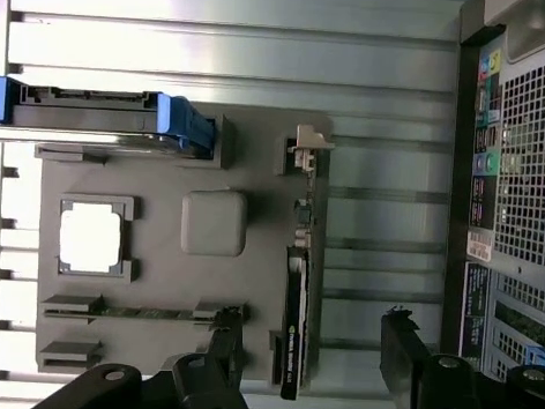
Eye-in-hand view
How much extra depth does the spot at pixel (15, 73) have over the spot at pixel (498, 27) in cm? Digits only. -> 6.9
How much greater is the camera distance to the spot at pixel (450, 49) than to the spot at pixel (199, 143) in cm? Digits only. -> 7.7
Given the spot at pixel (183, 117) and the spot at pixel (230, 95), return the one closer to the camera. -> spot at pixel (183, 117)
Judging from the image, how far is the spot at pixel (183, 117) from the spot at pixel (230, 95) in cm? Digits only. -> 15.8
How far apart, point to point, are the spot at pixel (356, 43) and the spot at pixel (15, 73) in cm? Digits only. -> 26.6
